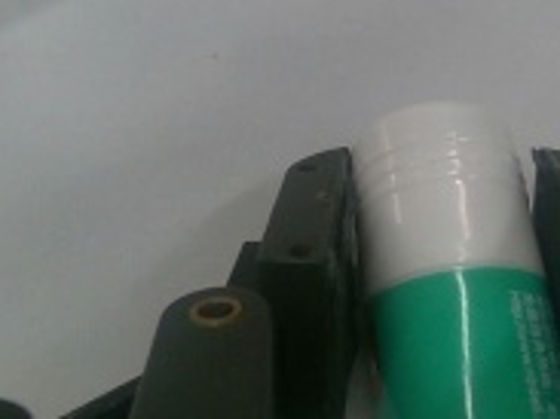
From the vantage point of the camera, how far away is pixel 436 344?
77mm

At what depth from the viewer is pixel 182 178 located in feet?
0.398

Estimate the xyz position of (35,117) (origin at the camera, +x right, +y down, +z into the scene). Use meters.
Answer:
(-0.045, -0.017, 0.131)

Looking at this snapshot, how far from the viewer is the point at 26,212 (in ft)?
0.399

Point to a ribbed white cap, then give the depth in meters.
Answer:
[445, 200], 0.086 meters

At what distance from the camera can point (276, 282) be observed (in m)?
0.074

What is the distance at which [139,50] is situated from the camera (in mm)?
136

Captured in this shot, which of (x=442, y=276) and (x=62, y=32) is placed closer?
(x=442, y=276)

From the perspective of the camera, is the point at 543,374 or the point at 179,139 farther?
the point at 179,139

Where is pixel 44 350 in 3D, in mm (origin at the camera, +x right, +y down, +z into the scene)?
(-36, 22, 110)

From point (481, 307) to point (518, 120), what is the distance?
0.055 meters

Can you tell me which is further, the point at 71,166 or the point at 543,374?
the point at 71,166

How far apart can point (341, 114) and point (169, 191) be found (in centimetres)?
3.4

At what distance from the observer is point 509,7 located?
0.434 ft

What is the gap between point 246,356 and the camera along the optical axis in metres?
0.064

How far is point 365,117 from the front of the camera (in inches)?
4.85

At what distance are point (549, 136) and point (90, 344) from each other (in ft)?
0.284
